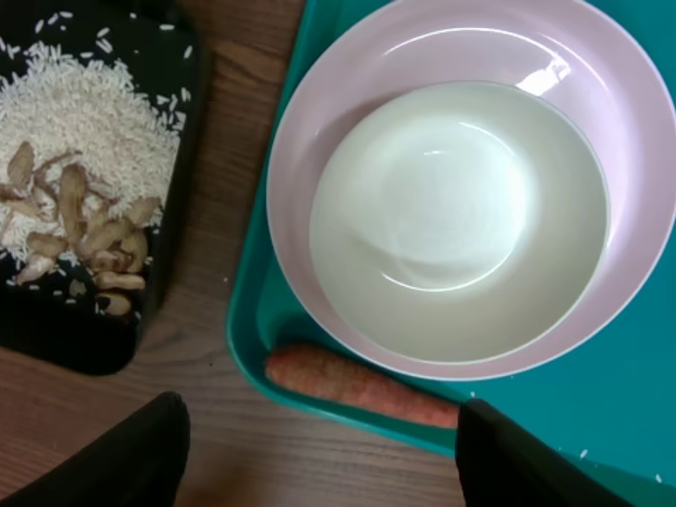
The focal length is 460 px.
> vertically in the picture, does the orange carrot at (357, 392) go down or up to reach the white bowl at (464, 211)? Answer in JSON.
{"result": "up"}
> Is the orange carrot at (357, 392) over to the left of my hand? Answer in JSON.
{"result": false}
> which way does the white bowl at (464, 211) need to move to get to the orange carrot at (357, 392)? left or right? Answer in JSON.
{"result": "left"}
